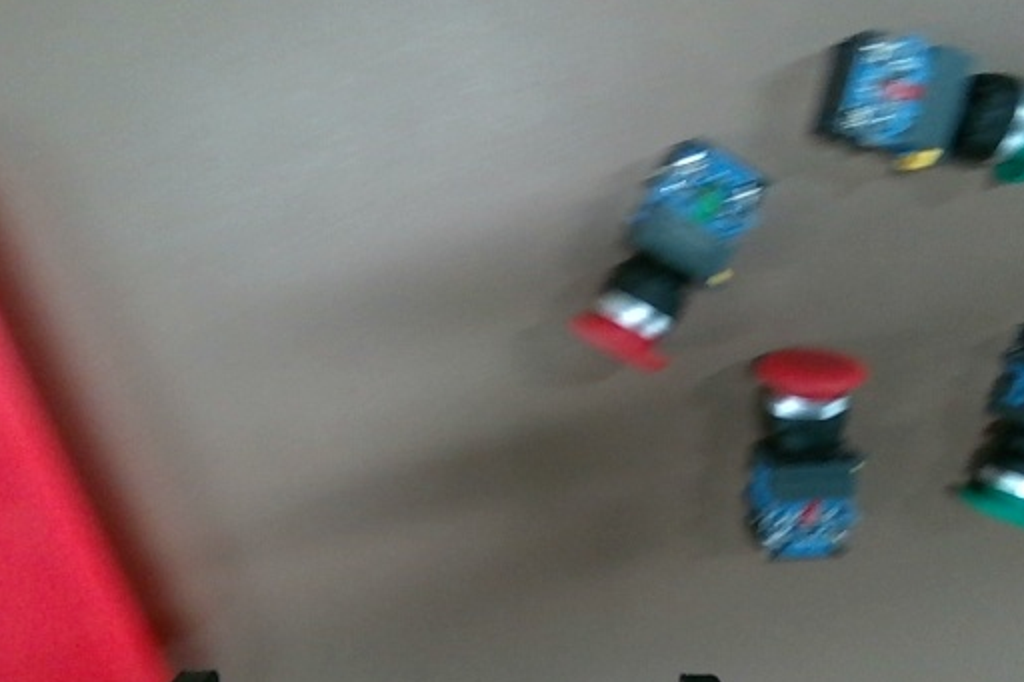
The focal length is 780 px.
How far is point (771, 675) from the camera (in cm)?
35.2
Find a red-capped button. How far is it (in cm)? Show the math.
Location: (807, 373)
Endpoints: (755, 374), (867, 374)
Size in pixels = 867 - 755 = 112 px
Actual size: about 4.0 cm
Distance = focal length * actual size / size in pixels = 780 * 4.0 / 112 = 27.9 cm
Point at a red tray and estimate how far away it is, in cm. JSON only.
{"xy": [7, 657], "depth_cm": 33.4}
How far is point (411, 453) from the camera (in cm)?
31.8
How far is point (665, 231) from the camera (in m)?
0.27
